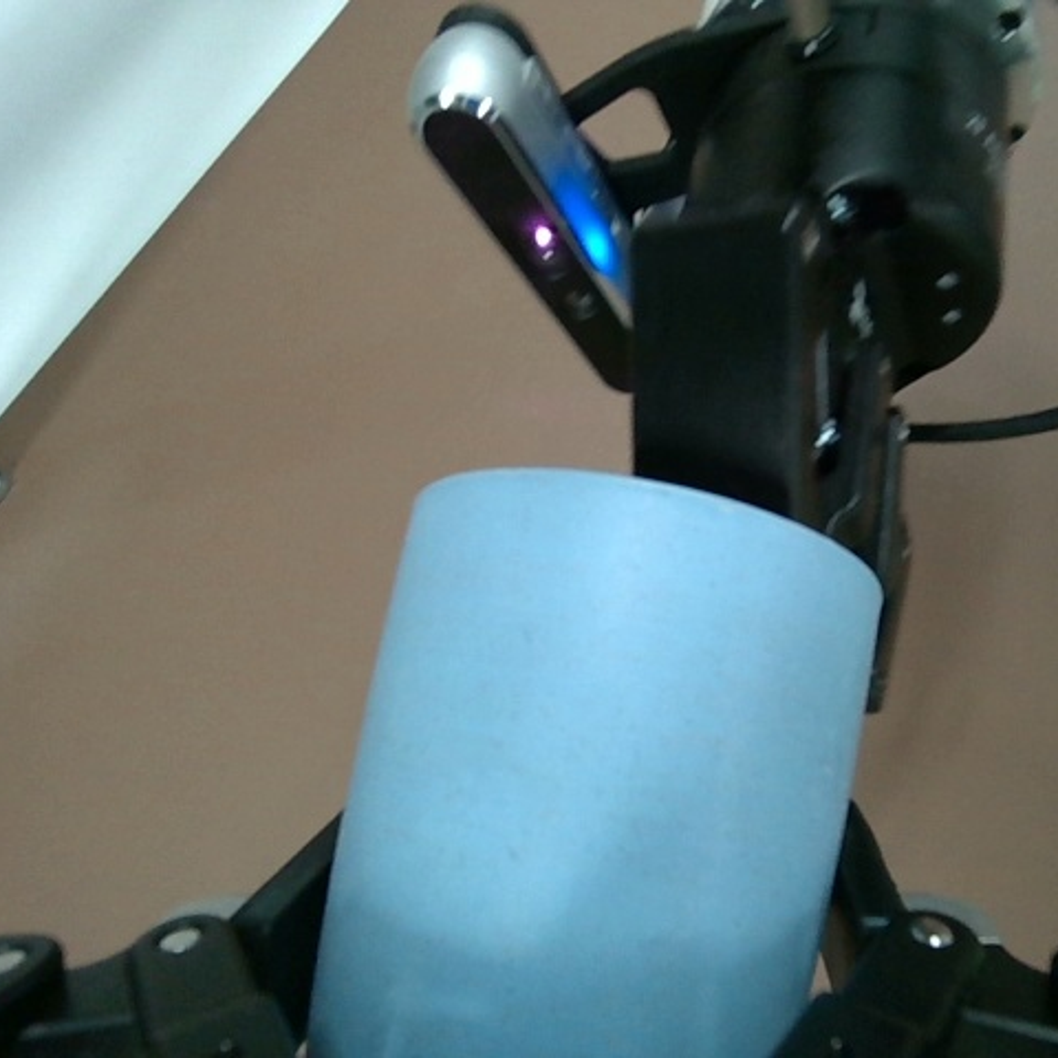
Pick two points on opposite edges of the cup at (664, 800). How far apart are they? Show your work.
Actual span ≈ 6.4 cm
Endpoints: (358, 747), (840, 831)
Span in the image = √((840 − 358)² + (831 − 747)²) = 489 px
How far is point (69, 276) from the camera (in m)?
0.555
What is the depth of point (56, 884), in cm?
45.8
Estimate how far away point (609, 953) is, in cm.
9.3
